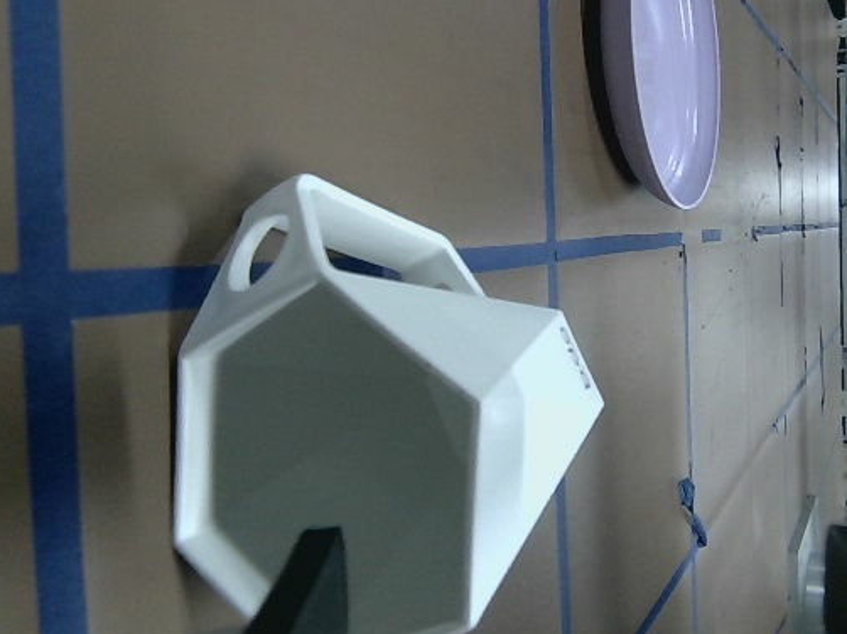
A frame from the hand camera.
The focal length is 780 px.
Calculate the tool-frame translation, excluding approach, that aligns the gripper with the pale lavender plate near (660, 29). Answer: Right: 0.074 meters and up: 0.168 meters.
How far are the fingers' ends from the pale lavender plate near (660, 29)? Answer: 0.411 meters.
